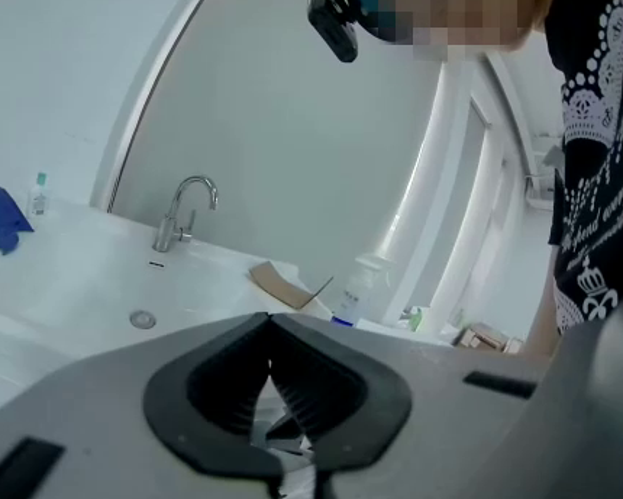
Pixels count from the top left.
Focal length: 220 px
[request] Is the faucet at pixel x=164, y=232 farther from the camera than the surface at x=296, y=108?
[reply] no
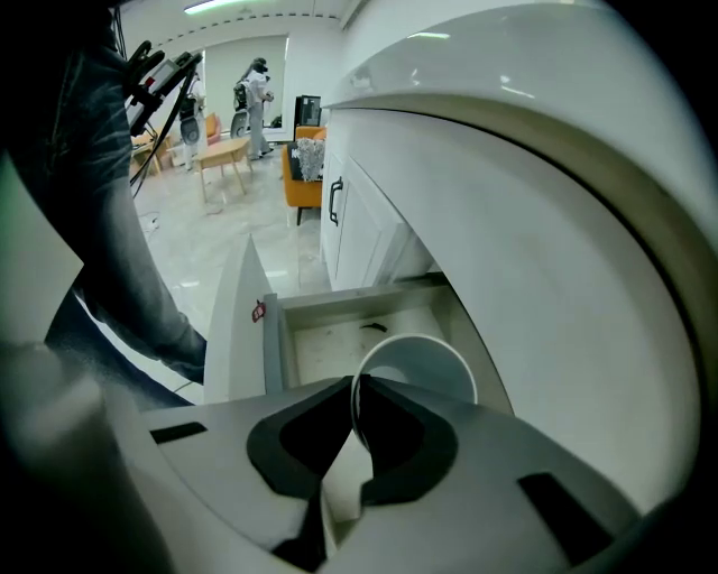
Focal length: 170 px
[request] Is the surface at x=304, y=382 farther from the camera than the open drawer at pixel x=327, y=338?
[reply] no
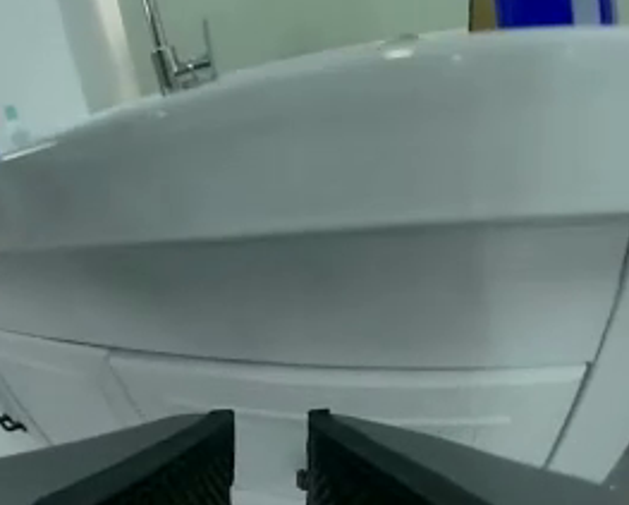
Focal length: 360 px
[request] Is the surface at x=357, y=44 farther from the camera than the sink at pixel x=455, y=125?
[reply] yes
